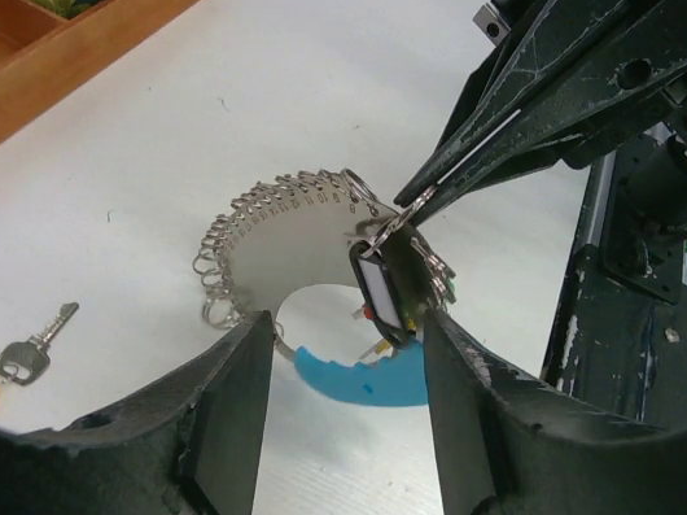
Q: Tell me whether the point at (465,440) is closer to the camera than the point at (397,228).
A: Yes.
Q: Tell me whether the point at (666,52) is closer to the camera than the point at (367,283).
A: Yes.
Q: Tell me whether the point at (564,370) is closer to the camera than the point at (21,392).
A: No.
Q: camera to the point at (218,454) distance pls
Report lengths in metres. Reply in plain English.
A: The point at (218,454) sits about 0.087 m away.
Q: Tell me the distance between the point at (21,392) and the point at (465,440). Report lengths in metres. Reply in plain English.
A: Roughly 0.265 m.
Q: I want to know how far the point at (397,228) is from the point at (564,370). Report lengths in metres. Reply in plain English.
A: That's roughly 0.234 m.
Q: dist the point at (666,52) to the point at (367,283)? Report lengths in metres. Reply in plain English.
A: About 0.116 m apart.
